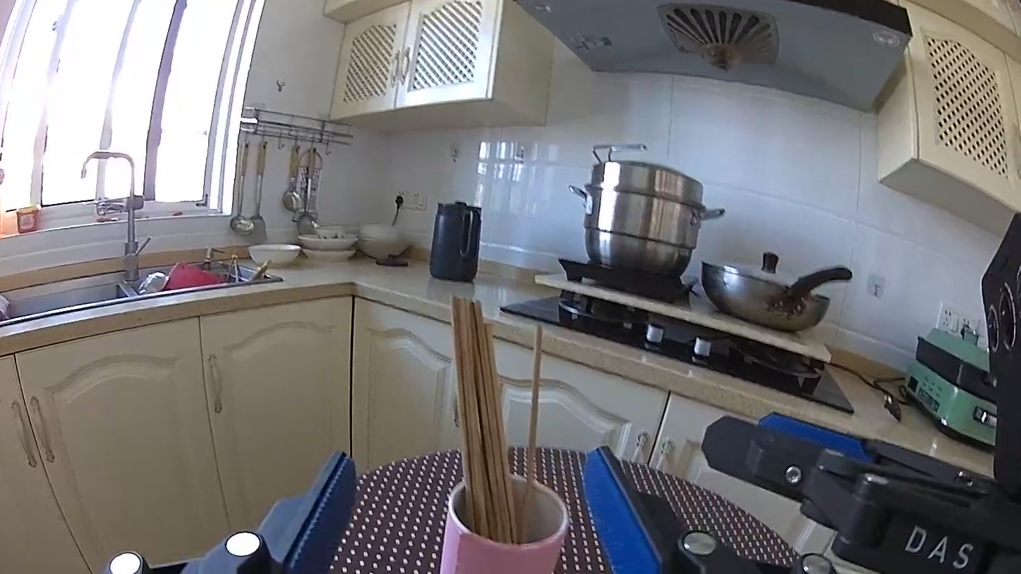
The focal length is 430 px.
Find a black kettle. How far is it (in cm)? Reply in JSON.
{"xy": [455, 252], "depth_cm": 117.3}
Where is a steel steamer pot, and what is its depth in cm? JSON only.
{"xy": [646, 214], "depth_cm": 80.1}
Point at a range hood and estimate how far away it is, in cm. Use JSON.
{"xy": [752, 27], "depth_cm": 57.9}
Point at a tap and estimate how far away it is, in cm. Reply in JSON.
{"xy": [131, 264], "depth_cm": 88.3}
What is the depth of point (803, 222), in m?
0.863
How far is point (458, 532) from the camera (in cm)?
23.8
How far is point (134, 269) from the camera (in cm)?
89.4
